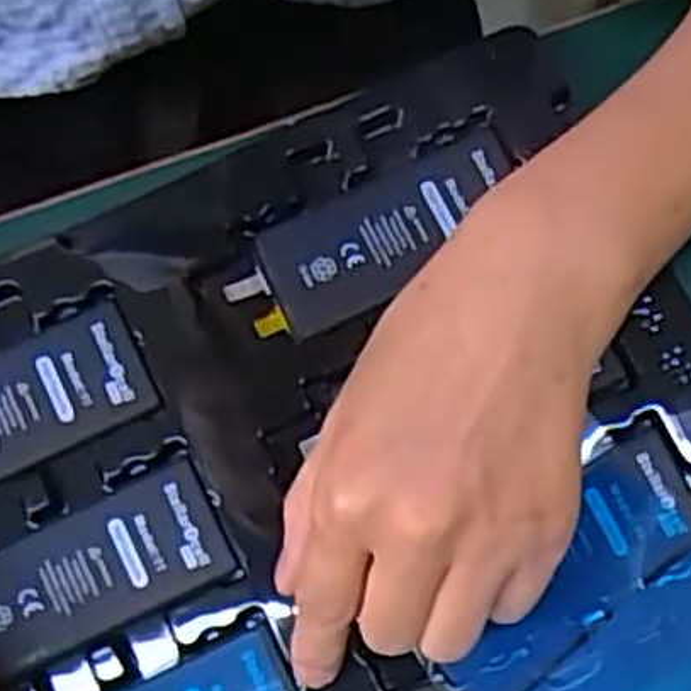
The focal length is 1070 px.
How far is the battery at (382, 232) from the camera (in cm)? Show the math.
Edges: (270, 288), (509, 170)
Real size ≈ 9.5 cm
Apparent size = √((509 − 270)² + (288 − 170)²) = 267 px
Distance from the camera = focal length × real size ÷ apparent size = 1070 × 9.5 ÷ 267 = 38.1 cm
